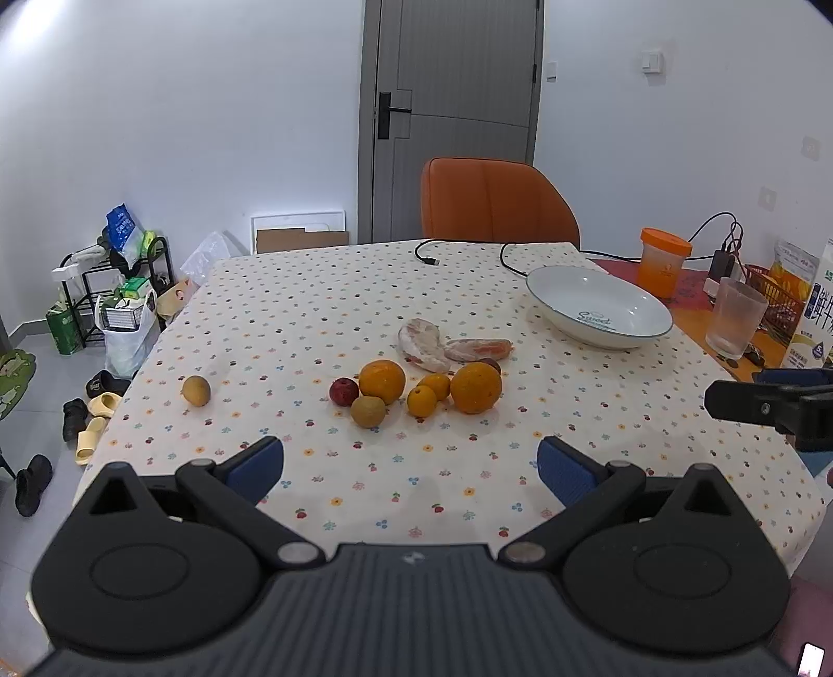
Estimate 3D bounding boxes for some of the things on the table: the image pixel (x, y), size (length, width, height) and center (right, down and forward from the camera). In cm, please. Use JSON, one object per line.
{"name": "brown round fruit", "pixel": [367, 412], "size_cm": [2.6, 1.6, 2.1], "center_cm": [-3.7, 6.2, 30.3]}
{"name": "orange fruit", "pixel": [421, 401], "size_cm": [2.2, 1.6, 2.2], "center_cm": [0.4, 5.5, 31.8]}

